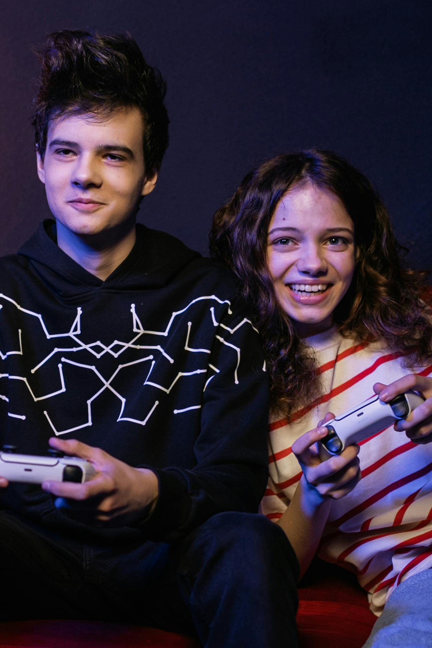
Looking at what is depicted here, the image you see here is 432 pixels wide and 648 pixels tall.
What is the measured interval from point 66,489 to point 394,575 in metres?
0.52

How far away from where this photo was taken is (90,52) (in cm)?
155

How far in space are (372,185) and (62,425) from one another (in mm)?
830

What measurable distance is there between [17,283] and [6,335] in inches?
3.6

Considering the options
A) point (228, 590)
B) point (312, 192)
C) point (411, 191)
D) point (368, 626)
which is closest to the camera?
point (228, 590)

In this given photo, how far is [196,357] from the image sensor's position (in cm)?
144

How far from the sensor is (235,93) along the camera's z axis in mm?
2207

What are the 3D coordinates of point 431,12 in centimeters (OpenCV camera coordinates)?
(43, -61, 217)

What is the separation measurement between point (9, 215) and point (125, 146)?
0.80 metres

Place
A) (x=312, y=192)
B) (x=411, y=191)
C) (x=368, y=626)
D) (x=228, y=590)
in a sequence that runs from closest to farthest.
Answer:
(x=228, y=590)
(x=368, y=626)
(x=312, y=192)
(x=411, y=191)

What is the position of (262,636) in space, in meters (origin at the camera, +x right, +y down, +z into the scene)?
(0.05, 0.32, 1.03)

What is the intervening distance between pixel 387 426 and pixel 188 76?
3.82 ft

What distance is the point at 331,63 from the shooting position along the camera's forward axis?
86.0 inches

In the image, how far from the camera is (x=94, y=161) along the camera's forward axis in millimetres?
1498

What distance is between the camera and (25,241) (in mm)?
1897

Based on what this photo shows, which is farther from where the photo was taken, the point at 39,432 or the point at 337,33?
the point at 337,33

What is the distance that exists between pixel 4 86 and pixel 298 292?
1067 mm

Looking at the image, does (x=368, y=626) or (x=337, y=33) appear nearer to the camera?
(x=368, y=626)

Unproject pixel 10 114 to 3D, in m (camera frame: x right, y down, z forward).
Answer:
(-0.44, -0.44, 2.27)

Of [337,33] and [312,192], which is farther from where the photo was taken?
[337,33]

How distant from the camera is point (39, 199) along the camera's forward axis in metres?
2.25

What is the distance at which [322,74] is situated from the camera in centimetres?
218

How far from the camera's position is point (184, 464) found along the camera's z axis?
4.56 feet
